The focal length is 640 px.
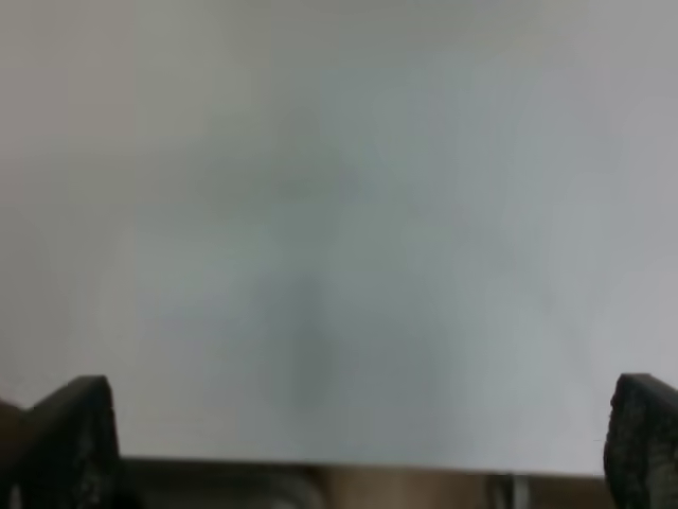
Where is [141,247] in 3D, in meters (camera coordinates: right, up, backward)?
(-0.096, 0.005, -0.314)

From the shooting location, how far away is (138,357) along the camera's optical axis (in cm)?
31.2

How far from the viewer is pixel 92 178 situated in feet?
1.03

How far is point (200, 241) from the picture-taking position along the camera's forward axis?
31.2 cm

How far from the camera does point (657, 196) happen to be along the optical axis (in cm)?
30.4

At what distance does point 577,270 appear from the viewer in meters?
0.30

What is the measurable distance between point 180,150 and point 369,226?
0.10 meters

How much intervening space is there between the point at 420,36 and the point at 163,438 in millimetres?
229

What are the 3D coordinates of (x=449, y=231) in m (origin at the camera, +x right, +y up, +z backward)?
(0.054, 0.013, -0.307)

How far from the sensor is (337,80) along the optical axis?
0.31 metres

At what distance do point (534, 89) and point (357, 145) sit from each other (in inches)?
3.46

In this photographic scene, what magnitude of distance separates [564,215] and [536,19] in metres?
0.09

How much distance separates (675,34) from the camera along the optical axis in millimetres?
303

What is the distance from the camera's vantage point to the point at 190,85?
31.3cm
